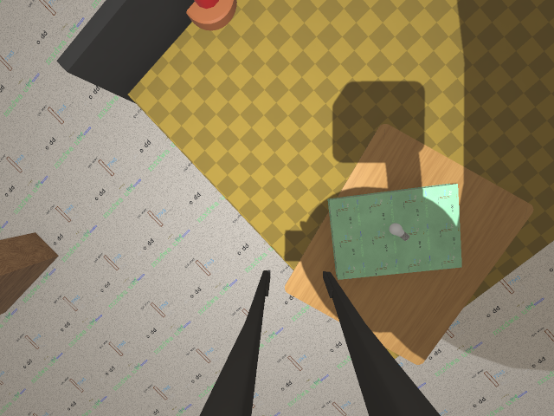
| depth reading for the book located at (387, 250) | 43.6 centimeters |
| camera range to the bulb located at (398, 231) | 41.1 centimeters |
| Euclidean distance the bulb located at (398, 231) to the point at (4, 81) | 167.6 centimeters |
| est. distance the point at (253, 36) to the book located at (387, 250) | 43.6 centimeters |
| the point at (4, 81) depth from viewpoint | 110.5 centimeters |
| camera depth of the point at (267, 303) | 115.5 centimeters |
| camera depth of the point at (472, 281) | 45.4 centimeters |
| further back: the point at (222, 172) or the point at (279, 332) | The point at (279, 332) |
